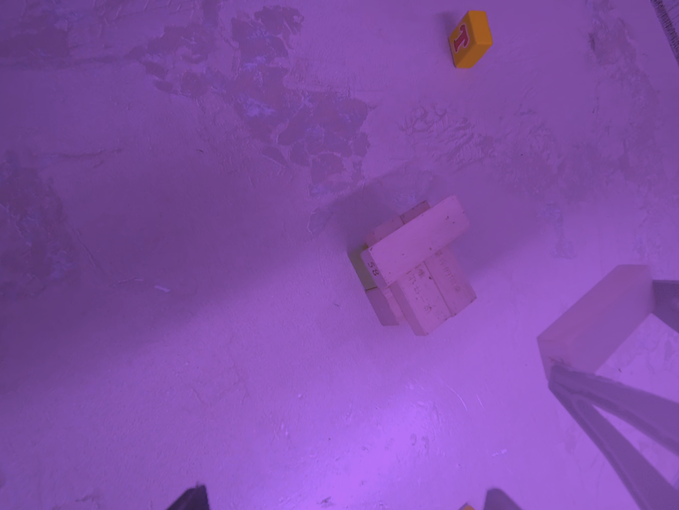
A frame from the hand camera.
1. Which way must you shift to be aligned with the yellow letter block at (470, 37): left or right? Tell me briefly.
Right, I think.
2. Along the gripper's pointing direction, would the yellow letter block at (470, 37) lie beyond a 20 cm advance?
Yep
